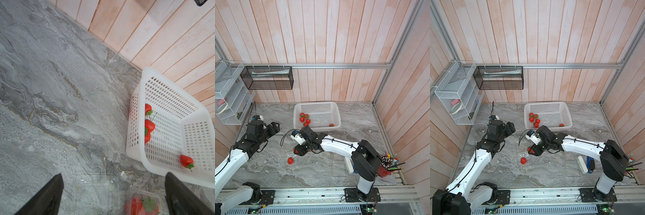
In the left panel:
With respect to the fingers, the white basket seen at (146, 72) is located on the right.
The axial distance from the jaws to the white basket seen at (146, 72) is 27.0 centimeters.
